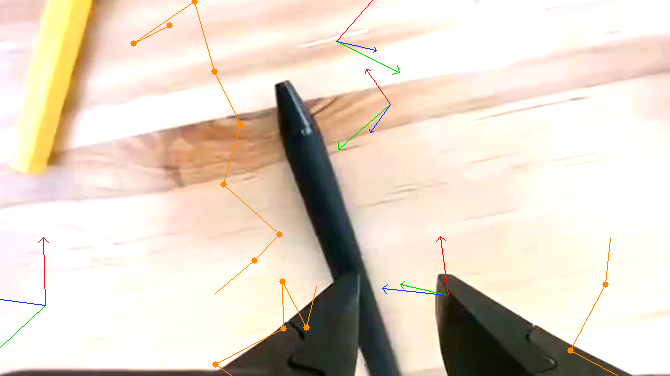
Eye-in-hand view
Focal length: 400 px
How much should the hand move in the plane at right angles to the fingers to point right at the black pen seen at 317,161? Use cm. left 2.3 centimetres, then up 3.6 centimetres
